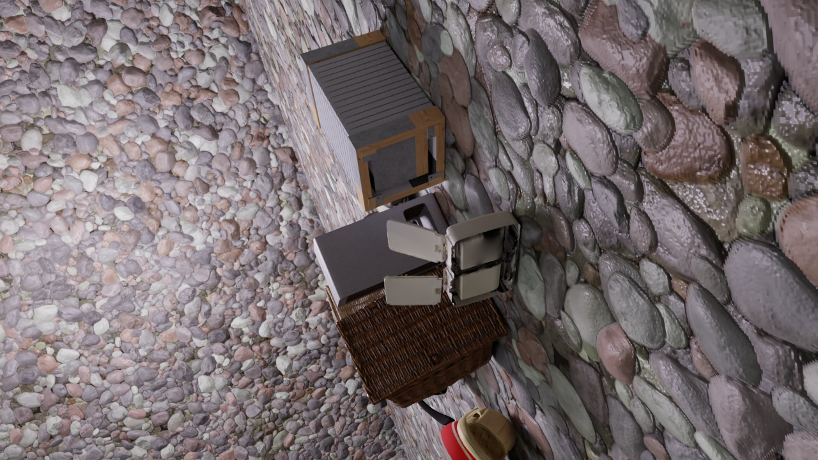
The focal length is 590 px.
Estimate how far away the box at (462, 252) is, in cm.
79.5
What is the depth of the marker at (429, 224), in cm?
118.2
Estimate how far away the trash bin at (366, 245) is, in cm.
106.7
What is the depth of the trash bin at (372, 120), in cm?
96.6
